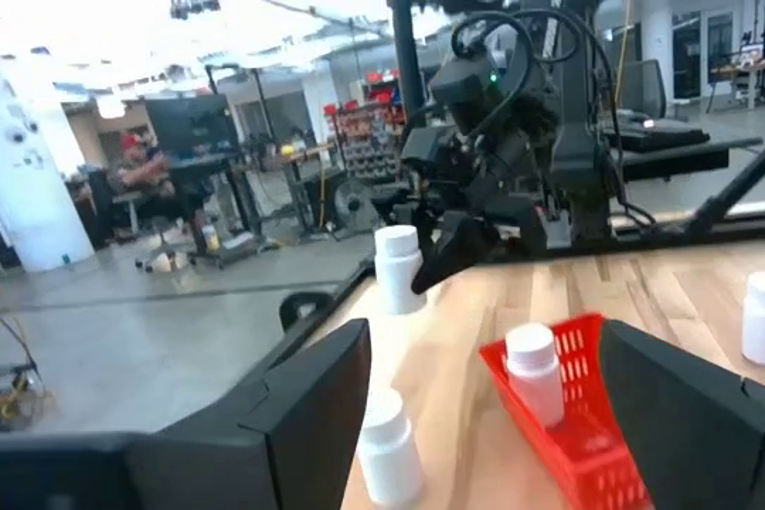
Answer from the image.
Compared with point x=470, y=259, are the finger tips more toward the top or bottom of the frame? The finger tips are nearer the bottom of the frame than point x=470, y=259.
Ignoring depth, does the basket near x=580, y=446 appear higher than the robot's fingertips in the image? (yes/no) No.
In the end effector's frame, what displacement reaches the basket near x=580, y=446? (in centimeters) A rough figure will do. You'd move 9 centimeters to the right, 18 centimeters down and 17 centimeters forward.
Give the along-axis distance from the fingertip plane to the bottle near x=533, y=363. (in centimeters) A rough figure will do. Still 19 centimeters.
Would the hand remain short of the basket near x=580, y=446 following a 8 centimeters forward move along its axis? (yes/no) yes
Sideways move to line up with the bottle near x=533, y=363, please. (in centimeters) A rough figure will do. Something like 5 centimeters to the right.
